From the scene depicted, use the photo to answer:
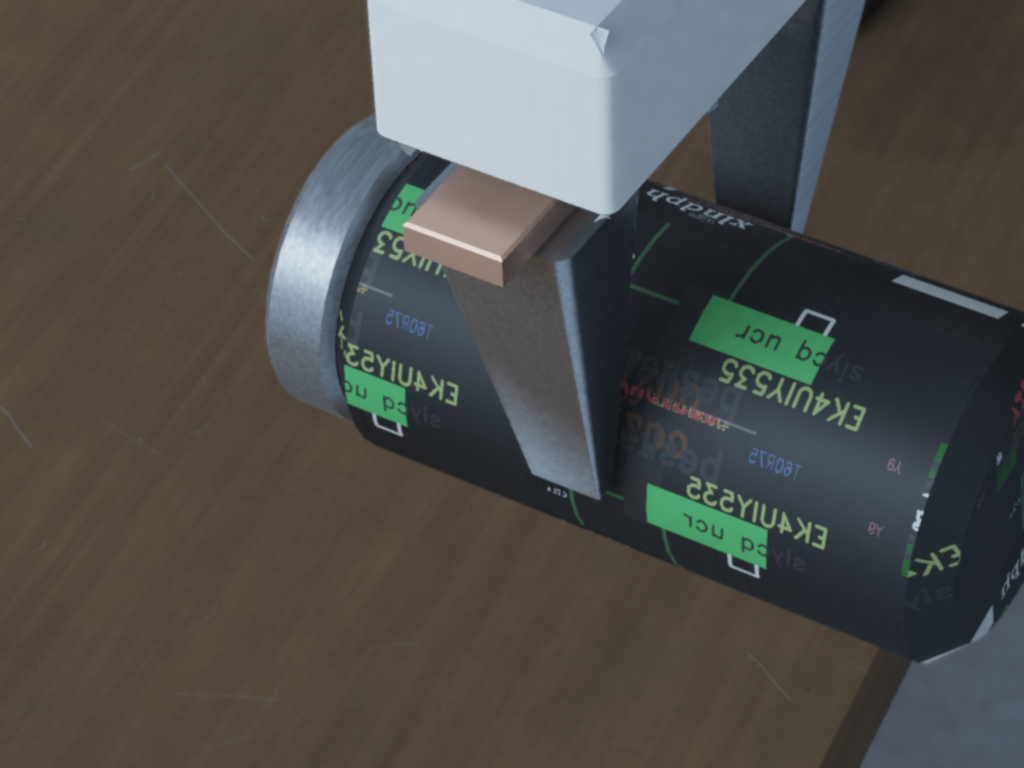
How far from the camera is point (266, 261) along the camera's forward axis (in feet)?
3.06

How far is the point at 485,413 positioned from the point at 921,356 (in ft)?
0.26

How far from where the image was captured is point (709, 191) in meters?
0.95

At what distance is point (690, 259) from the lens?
23.34 inches

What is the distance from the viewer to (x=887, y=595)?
57.4cm

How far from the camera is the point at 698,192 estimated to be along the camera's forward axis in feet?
3.11

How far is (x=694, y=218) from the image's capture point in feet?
1.98

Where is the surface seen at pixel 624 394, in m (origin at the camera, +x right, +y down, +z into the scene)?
(0.019, 0.002, 0.588)

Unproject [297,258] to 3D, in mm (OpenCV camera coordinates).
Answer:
(-38, -22, 617)

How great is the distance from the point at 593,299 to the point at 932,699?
3.924 feet

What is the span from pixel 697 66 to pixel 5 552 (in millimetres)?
378

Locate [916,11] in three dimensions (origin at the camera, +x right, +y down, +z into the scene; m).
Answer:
(0.116, -0.107, 1.001)

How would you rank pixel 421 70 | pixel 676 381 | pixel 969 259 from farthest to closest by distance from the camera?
1. pixel 969 259
2. pixel 676 381
3. pixel 421 70

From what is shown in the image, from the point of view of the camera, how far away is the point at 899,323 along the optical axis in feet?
1.90

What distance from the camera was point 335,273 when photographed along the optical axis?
614mm

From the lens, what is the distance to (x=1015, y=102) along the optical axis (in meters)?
0.97

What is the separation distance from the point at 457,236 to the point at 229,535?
13.78 inches

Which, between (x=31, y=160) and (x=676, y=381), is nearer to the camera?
(x=676, y=381)

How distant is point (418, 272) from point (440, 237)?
0.263 ft

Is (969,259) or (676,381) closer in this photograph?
(676,381)

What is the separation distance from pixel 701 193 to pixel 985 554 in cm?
37.5

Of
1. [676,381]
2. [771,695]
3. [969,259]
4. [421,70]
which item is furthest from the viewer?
[969,259]
